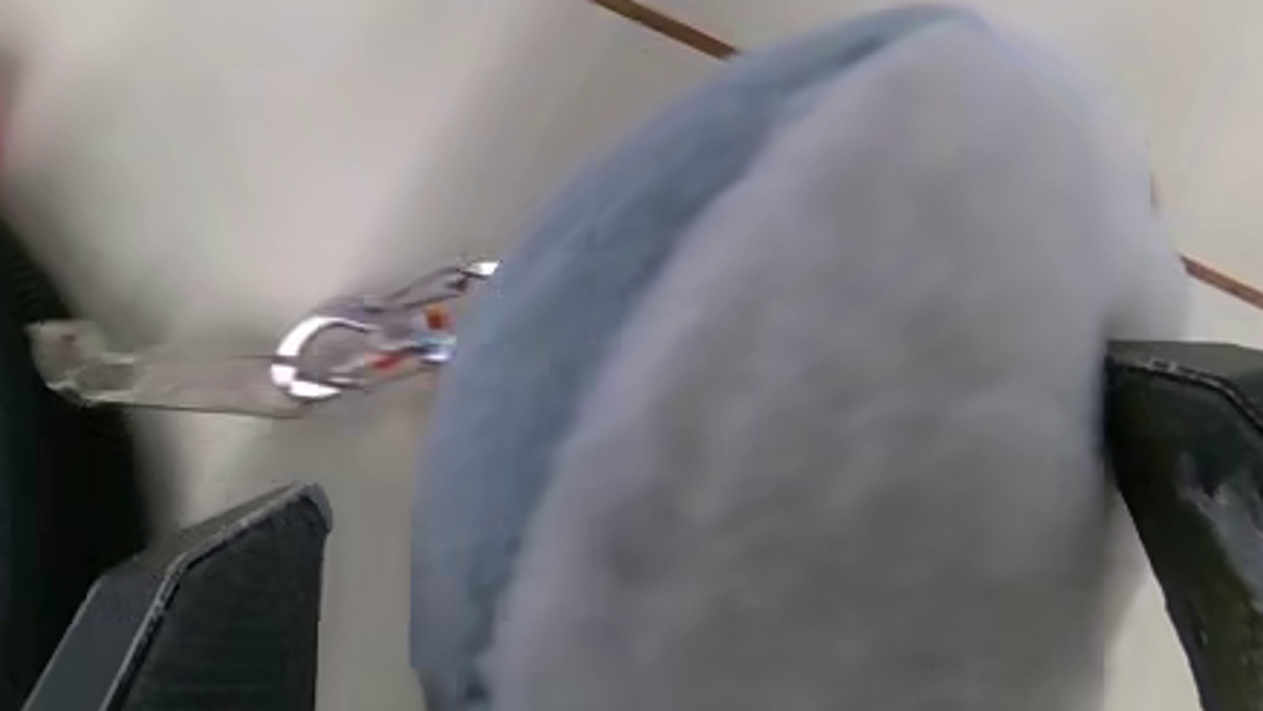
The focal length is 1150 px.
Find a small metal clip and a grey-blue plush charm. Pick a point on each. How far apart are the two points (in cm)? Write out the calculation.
Small metal clip: pixel (354, 330), depth ≈ 14.7 cm
Grey-blue plush charm: pixel (796, 567), depth ≈ 8.1 cm
Difference in the image plane ≈ 4.9 cm
Depth difference = 14.7 − 8.1 = 6.6 cm
Distance = √(difference in the image plane² + depth difference²) = √(4.9² + 6.6²) = 8.2 cm
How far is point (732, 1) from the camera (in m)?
0.17
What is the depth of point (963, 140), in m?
0.09
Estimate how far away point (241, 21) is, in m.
0.16
